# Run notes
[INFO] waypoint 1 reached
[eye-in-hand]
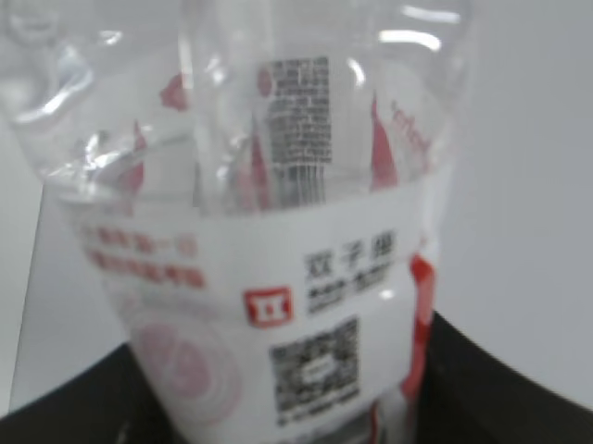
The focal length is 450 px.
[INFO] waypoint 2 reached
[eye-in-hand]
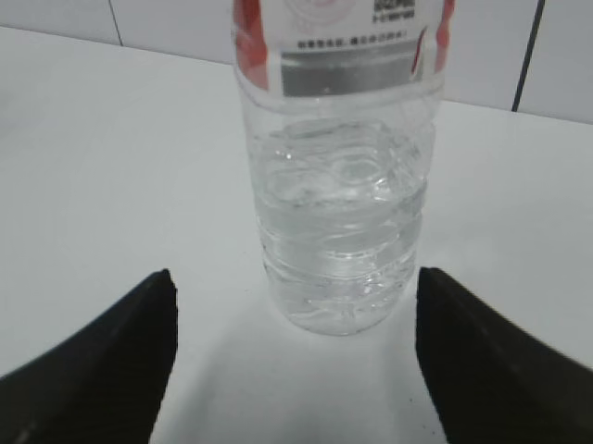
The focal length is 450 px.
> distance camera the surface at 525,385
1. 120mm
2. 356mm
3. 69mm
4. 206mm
3. 69mm
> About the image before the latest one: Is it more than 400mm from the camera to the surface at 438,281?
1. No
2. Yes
1. No
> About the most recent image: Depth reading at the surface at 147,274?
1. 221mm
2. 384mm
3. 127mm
1. 221mm
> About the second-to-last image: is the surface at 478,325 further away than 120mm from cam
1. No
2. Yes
2. Yes
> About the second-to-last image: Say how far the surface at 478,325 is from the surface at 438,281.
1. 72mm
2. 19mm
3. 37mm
3. 37mm
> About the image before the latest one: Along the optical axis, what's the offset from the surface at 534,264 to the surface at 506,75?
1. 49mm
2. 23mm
1. 49mm
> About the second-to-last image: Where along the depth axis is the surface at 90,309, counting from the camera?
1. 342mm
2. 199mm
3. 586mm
1. 342mm
